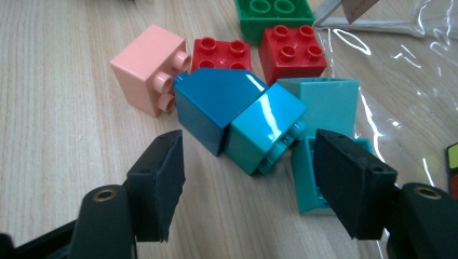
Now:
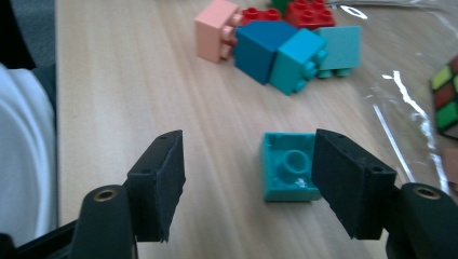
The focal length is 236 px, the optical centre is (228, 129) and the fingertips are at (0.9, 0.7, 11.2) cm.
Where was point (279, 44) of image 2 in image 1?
[234, 115]
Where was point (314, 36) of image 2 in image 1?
[291, 97]
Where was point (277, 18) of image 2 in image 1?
[243, 57]
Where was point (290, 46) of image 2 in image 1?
[249, 119]
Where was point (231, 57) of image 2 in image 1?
[175, 111]
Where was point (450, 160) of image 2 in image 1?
out of view
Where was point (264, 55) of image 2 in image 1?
[212, 127]
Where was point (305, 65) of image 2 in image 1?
[271, 150]
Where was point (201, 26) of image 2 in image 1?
[121, 74]
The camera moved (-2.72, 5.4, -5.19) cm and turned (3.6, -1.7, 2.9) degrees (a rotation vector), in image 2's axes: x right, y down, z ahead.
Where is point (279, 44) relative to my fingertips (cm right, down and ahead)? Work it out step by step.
Match in image 1: (234, 115)
Lens distortion: small
Corrected for the turn = (234, 115) rotated by (-3.6, 1.7, -2.9) degrees = (241, 129)
Shift in y = 129 - 44 = 85 px
Pixels from centre = 129 - 129 = 0 px
Depth = (focal length * move down - pixels from centre * move ahead) / shift = (236 * 5.4 - 0 * (-5.19)) / 85 = (1274.4 - 0) / 85 = 1274.4 / 85 = 15.0 cm
Right of the camera = (x - centre x) * depth / focal length = (279 - 228) * 15.0 / 236 = 3.2 cm
Down from the camera = (y - centre y) * depth / focal length = (44 - 129) * 15.0 / 236 = -5.4 cm
Offset = (right, down, depth) - fingertips = (3.2, -5.4, 15.0) - (0.9, 0.7, 11.2) = (2.3, -6.1, 3.8) cm
Would the fingertips close on that exact spot? no
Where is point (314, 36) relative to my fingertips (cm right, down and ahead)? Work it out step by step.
Match in image 1: (291, 97)
Lens distortion: small
Corrected for the turn = (291, 97) rotated by (-3.6, 1.7, -2.9) degrees = (297, 108)
Shift in y = 108 - 36 = 72 px
Pixels from centre = 108 - 129 = -21 px
Depth = (focal length * move down - pixels from centre * move ahead) / shift = (236 * 5.4 - (-21) * (-5.19)) / 72 = (1274.4 - 108.99) / 72 = 1165.41 / 72 = 16.2 cm
Right of the camera = (x - centre x) * depth / focal length = (314 - 228) * 16.2 / 236 = 5.9 cm
Down from the camera = (y - centre y) * depth / focal length = (36 - 129) * 16.2 / 236 = -6.4 cm
Offset = (right, down, depth) - fingertips = (5.9, -6.4, 16.2) - (0.9, 0.7, 11.2) = (5.0, -7.1, 5.0) cm
Would the fingertips close on that exact spot? no
